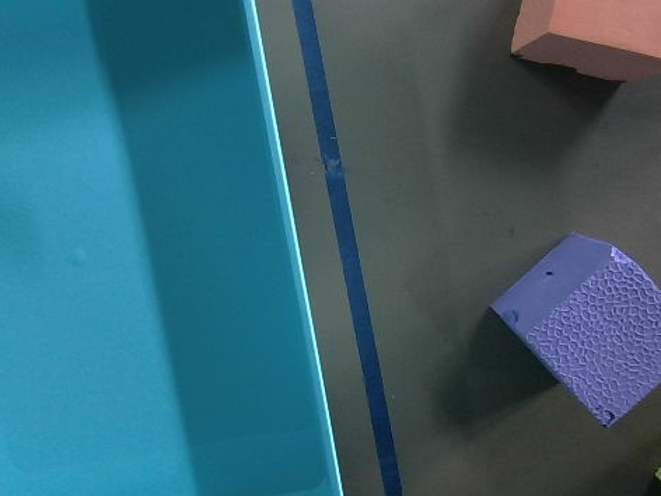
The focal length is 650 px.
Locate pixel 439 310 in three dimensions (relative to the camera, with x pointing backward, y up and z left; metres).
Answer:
(-0.357, -0.034, -0.059)

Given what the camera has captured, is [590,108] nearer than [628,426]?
Yes

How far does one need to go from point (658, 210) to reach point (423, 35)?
0.517ft

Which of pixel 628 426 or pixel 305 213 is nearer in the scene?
pixel 305 213

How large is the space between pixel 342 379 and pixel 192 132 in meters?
0.155

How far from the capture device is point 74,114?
33.5 centimetres

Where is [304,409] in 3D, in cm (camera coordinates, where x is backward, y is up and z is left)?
(-36.2, -8.9, 1.4)

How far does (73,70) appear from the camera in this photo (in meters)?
0.332

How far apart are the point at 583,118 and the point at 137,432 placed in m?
0.294

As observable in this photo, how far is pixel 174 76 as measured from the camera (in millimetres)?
334

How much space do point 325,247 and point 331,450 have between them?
12.1 centimetres

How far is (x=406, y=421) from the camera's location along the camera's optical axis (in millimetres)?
365

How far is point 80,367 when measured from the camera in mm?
354

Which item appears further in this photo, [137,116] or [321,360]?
[321,360]

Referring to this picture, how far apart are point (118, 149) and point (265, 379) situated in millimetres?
146

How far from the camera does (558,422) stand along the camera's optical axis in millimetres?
368

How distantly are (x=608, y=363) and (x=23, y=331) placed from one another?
0.297 meters

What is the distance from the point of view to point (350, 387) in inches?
14.21

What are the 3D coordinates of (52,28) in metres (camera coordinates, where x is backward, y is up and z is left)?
(-0.329, 0.113, 0.143)

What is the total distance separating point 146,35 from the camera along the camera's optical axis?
33.1 centimetres

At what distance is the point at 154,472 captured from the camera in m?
0.364
